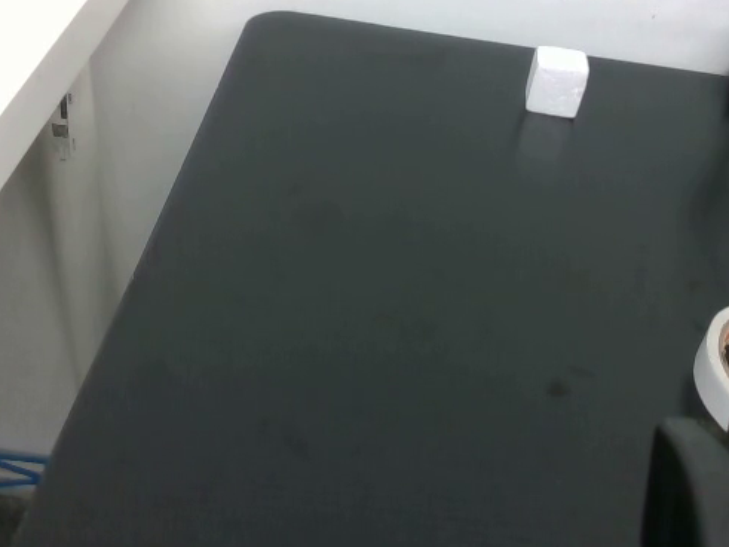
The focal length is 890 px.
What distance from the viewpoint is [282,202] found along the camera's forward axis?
0.50 metres

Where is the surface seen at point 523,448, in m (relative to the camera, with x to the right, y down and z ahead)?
(0.068, 0.075, 0.386)

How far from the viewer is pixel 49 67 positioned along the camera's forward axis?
1.782 feet

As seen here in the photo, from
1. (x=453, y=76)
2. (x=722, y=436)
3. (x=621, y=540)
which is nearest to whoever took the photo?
(x=722, y=436)

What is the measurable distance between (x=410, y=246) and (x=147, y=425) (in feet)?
0.58

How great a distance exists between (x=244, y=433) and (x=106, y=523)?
0.07m

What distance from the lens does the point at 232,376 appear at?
0.40 metres

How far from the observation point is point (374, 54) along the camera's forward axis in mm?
641

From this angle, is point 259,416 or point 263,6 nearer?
point 259,416

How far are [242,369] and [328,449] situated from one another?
57mm

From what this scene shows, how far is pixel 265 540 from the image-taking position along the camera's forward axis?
33.9 cm

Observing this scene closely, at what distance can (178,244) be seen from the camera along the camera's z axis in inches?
18.10

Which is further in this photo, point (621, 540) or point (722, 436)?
point (621, 540)

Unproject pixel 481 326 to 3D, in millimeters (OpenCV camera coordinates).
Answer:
(57, 26, 439)

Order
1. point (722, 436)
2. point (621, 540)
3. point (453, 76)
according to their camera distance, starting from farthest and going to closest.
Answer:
point (453, 76)
point (621, 540)
point (722, 436)

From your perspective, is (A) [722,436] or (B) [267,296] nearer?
(A) [722,436]

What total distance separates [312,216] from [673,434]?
0.39 m

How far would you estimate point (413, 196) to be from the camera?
0.52 m

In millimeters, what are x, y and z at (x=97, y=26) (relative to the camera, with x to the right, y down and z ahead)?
(-179, -166, 602)

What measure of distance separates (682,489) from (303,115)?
49.4 cm

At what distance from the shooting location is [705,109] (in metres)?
0.64

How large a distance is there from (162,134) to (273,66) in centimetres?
21.4

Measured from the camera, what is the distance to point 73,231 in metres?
0.82
